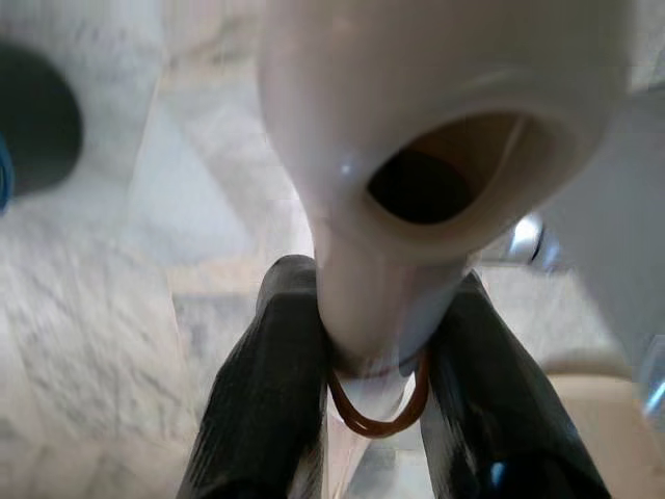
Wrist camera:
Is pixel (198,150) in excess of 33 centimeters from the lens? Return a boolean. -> True
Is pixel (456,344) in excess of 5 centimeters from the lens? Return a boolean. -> True
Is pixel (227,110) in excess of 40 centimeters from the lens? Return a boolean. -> True
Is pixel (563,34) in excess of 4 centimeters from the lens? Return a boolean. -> True
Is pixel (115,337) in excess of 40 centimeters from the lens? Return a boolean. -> True
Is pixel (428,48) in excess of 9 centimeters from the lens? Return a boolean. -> False
